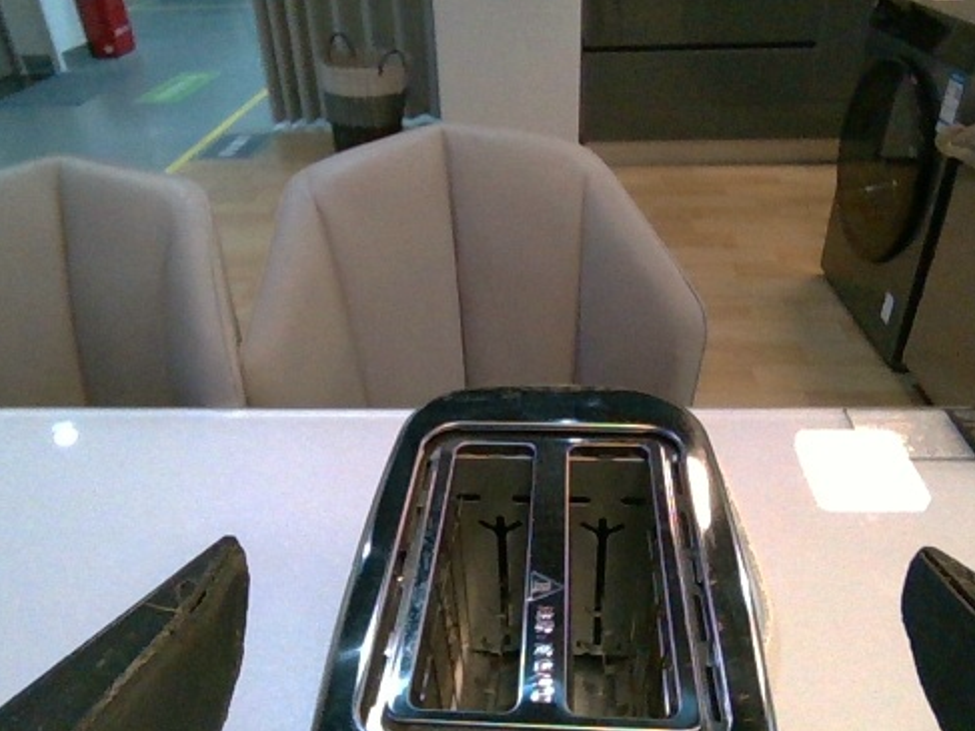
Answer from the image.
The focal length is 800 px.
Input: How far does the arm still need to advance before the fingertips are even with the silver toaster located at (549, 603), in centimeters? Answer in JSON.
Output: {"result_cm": 13.8}
